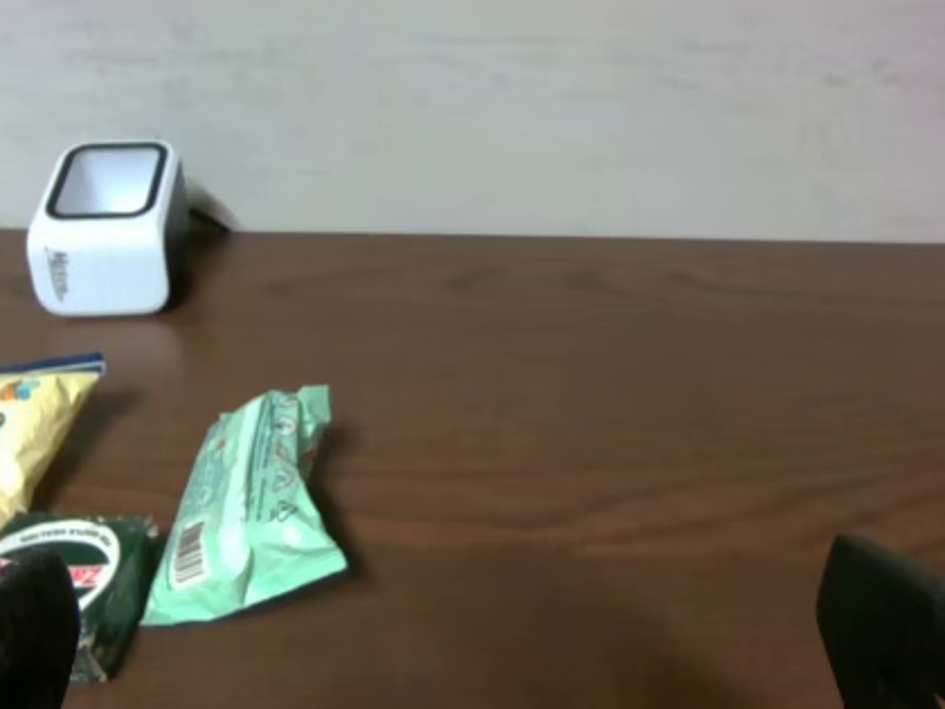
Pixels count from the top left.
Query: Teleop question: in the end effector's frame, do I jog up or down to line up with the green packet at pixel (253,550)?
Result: Down.
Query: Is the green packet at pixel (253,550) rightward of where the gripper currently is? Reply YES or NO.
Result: NO.
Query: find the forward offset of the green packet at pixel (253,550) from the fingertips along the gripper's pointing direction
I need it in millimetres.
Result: Around 149 mm.
